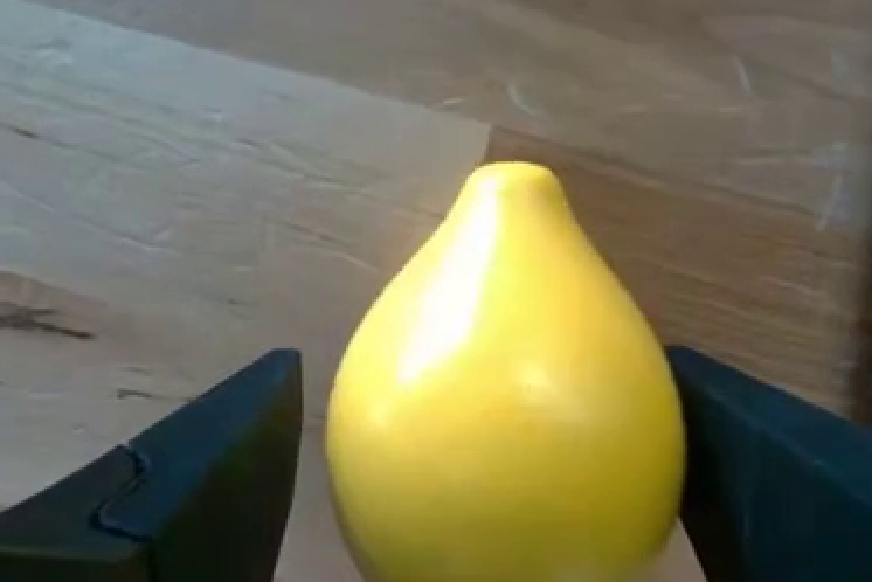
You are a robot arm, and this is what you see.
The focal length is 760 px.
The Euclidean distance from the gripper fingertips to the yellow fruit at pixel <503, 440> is 3.2 centimeters.
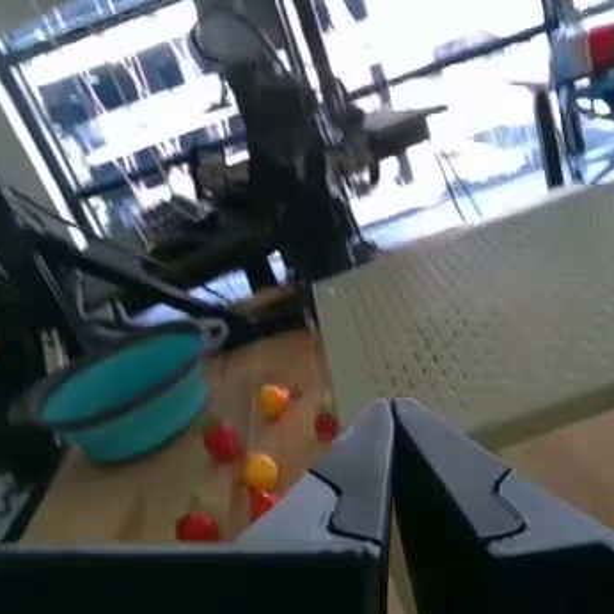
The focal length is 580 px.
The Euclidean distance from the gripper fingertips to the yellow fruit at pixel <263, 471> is 38.9 centimeters.
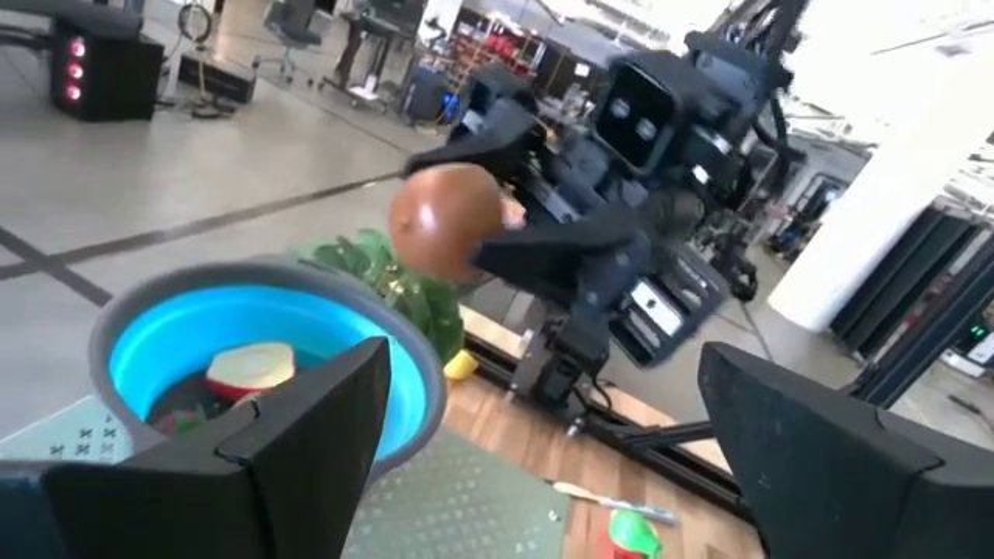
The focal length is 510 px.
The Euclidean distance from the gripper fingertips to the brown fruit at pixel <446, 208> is 10.5 centimeters.
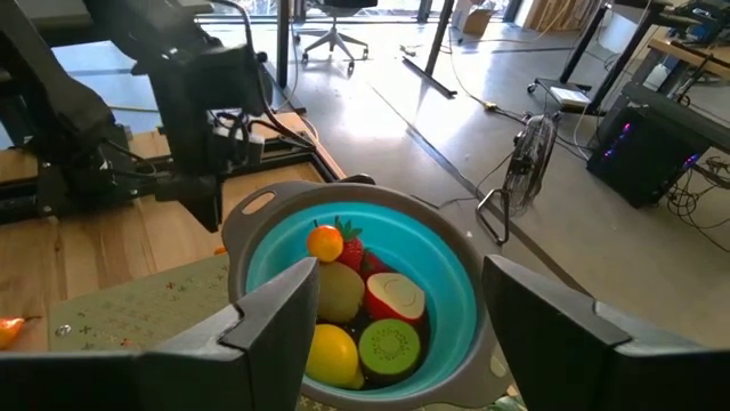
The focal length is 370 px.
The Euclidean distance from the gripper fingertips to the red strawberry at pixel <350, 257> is 22.2 centimeters.
